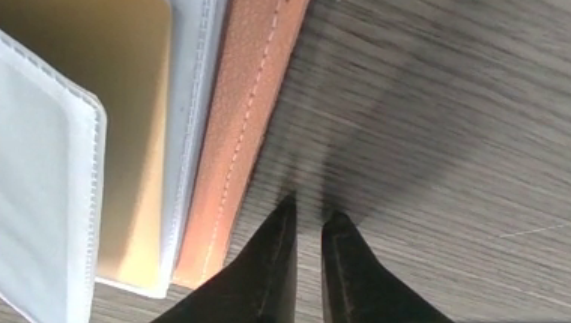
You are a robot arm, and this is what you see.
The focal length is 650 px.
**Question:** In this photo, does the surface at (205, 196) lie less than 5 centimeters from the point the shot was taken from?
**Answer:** No.

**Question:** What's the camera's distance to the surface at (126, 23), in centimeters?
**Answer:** 9.5 centimeters or so.

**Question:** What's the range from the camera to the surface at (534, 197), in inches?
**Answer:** Somewhere near 5.2 inches.

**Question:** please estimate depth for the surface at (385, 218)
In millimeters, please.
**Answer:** Estimated at 144 millimeters.

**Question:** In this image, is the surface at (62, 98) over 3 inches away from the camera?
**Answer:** Yes.

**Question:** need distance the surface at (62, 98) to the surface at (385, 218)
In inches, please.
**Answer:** It comes to 2.9 inches.

